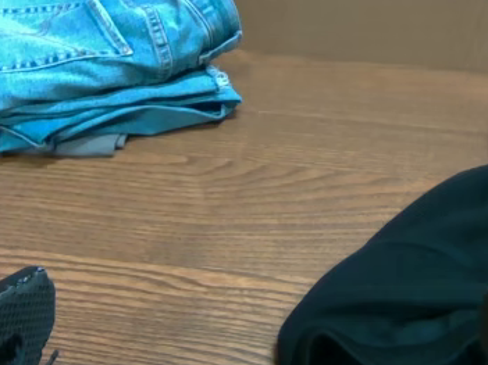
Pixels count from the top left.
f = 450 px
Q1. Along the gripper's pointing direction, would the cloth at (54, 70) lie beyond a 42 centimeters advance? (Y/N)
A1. N.

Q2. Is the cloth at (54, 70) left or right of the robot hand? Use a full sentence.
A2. Aligning the TCP with the cloth at (54, 70) requires a shift to the left.

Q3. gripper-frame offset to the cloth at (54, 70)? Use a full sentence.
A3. The TCP reaches the cloth at (54, 70) after a tool-frame translation of 17.6 centimeters left, 4.1 centimeters down and 27.9 centimeters forward.

